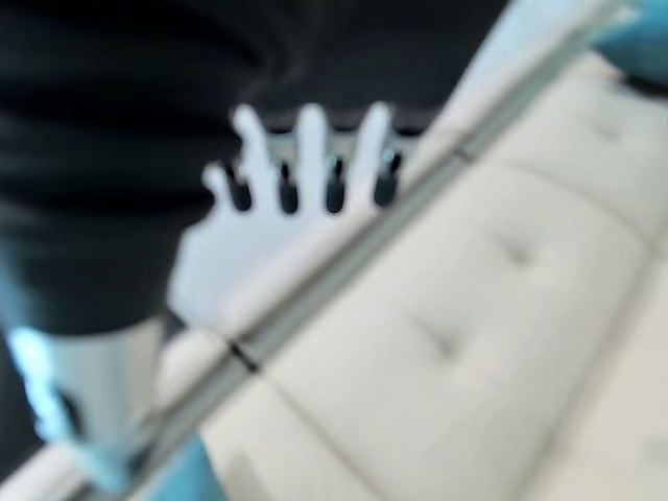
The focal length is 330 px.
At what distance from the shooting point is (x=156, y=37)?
4.2cm

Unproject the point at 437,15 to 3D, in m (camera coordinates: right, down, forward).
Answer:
(0.022, -0.046, 0.061)

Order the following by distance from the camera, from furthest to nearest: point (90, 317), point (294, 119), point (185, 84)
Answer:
point (294, 119)
point (90, 317)
point (185, 84)

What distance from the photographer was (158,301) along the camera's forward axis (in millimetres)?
75

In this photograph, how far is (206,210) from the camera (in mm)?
65

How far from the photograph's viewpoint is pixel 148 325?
0.078 m

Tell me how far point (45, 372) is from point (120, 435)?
0.034 meters

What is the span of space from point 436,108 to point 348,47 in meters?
0.030

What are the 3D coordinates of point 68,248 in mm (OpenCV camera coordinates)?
(-43, -3, 57)

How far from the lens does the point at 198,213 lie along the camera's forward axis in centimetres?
6.5

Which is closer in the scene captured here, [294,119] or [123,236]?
[123,236]

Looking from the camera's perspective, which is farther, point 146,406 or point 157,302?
point 146,406

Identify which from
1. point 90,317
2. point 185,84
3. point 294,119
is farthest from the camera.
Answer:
point 294,119

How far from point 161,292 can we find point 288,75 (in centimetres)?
5.2

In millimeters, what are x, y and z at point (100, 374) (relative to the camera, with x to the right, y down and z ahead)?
(-53, 26, 81)

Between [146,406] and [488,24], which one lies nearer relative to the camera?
[488,24]

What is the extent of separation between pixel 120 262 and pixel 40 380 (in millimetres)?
44

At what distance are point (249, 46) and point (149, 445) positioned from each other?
5.15 inches

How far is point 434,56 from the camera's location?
6.8cm

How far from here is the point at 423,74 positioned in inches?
2.80

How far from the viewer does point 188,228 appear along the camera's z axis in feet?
0.215

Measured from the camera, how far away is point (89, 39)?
0.128ft

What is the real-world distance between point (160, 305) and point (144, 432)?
59 millimetres
